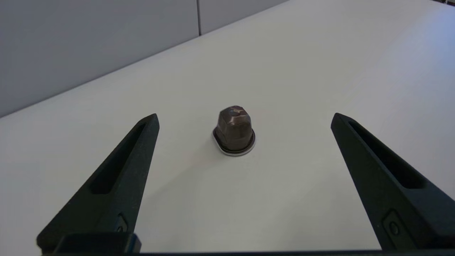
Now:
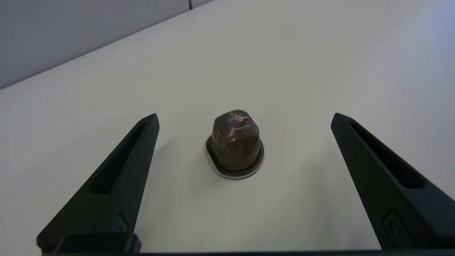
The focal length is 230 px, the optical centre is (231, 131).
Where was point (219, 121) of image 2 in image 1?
[223, 113]
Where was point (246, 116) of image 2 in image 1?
[241, 109]
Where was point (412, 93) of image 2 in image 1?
[370, 100]
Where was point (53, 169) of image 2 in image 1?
[100, 149]
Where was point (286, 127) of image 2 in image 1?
[273, 123]
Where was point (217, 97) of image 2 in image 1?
[221, 101]
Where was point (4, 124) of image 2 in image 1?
[61, 119]
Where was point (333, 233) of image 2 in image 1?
[304, 193]
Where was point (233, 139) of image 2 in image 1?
[233, 123]
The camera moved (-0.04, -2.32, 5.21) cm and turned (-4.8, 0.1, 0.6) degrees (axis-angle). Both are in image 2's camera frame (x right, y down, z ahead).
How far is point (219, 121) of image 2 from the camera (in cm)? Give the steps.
Match in image 1: (223, 113)
Lens distortion: small
With the camera's turn undone = (223, 113) rotated by (4.8, -0.1, -0.6) degrees = (222, 94)
Disparity in y = 94 - 121 = -27 px
Pixels from centre = 94 - 131 = -37 px
Depth = (focal length * move down - pixels from centre * move ahead) / disparity = (230 * (-2.32) - (-37) * 5.21) / (-27) = (-533.6 - (-192.77)) / (-27) = -340.83 / (-27) = 12.6 cm
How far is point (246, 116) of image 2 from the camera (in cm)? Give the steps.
Match in image 1: (241, 109)
Lens distortion: small
With the camera's turn undone = (241, 109) rotated by (4.8, -0.1, -0.6) degrees = (240, 89)
Disparity in y = 89 - 116 = -27 px
Pixels from centre = 89 - 131 = -42 px
Depth = (focal length * move down - pixels from centre * move ahead) / disparity = (230 * (-2.32) - (-42) * 5.21) / (-27) = (-533.6 - (-218.82)) / (-27) = -314.78 / (-27) = 11.7 cm
